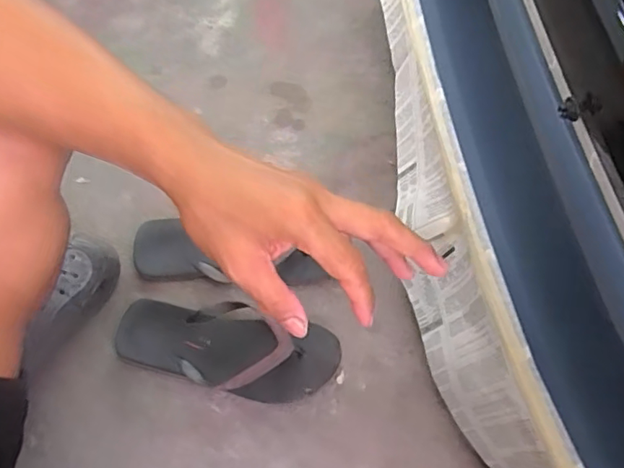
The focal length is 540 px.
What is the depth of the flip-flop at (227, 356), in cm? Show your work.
Endpoints: (123, 314), (334, 375)
Physical size ≈ 26.7 cm
Apparent size = √((334 - 123)² + (375 - 314)²) = 220 px
Depth = focal length × physical size / apparent size = 540 × 26.7 / 220 = 65.5 cm
